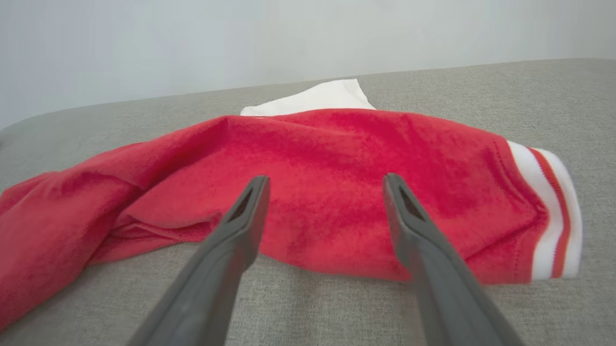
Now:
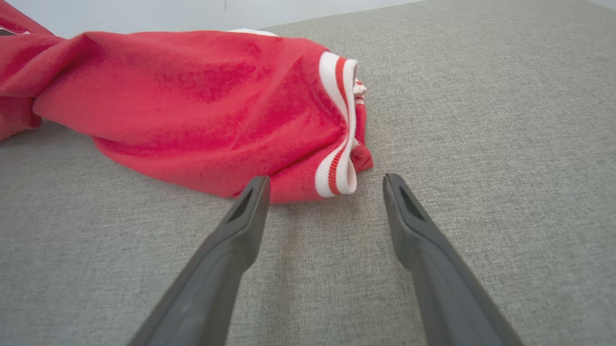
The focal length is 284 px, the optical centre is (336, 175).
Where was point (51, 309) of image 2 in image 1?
out of view
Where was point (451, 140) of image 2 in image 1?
hidden
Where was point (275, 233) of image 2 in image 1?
[386, 307]
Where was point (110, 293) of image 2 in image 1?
[231, 344]
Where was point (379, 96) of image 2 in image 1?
hidden
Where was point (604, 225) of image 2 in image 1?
out of view
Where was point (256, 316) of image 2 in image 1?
out of view
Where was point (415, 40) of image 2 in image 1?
[502, 112]
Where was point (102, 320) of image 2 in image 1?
out of view
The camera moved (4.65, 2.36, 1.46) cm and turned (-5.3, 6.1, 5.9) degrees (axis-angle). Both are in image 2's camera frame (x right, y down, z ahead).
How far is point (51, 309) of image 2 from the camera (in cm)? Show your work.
In image 1: out of view, so can't triangulate
Depth ≈ 12.9 cm
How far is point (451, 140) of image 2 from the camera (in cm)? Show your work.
In image 1: hidden, so can't triangulate
Depth ≈ 16.3 cm
